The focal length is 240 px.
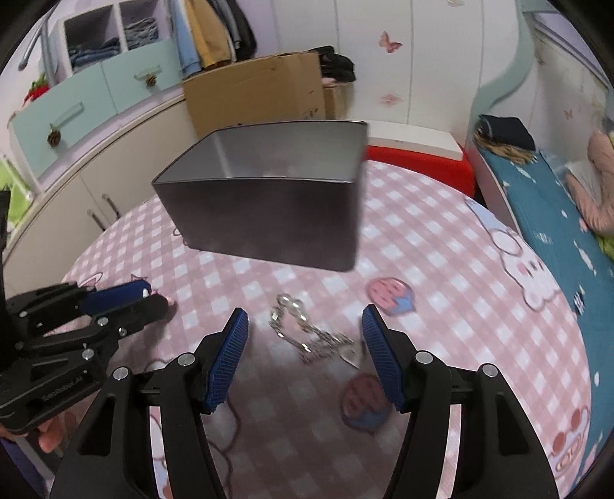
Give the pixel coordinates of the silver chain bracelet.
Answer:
(307, 334)

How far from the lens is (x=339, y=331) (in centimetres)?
12.8

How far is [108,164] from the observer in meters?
0.504

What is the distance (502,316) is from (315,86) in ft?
3.071

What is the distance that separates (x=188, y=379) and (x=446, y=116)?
1.523 m

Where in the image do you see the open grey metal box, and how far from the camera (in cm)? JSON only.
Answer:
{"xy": [269, 215], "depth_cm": 13.2}

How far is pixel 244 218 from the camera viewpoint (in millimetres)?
140

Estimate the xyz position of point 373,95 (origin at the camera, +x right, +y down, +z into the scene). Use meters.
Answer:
(0.398, -0.910, 1.083)

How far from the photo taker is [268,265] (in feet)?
0.544

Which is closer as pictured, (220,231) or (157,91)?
(220,231)

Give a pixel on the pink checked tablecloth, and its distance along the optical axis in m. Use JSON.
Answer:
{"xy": [441, 246], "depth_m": 0.157}

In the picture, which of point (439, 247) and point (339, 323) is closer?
point (339, 323)

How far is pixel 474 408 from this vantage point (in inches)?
1.90

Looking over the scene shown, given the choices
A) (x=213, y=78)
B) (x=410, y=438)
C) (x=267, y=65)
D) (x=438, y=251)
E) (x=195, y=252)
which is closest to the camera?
(x=410, y=438)

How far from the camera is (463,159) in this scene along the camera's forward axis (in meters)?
0.914

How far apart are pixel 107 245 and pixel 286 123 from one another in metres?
0.248

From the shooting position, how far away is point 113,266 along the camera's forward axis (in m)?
0.189

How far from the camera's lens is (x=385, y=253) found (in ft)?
0.523

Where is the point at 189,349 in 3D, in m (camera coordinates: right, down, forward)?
(-0.072, 0.059, 0.130)

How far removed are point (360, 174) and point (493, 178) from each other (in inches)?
41.27
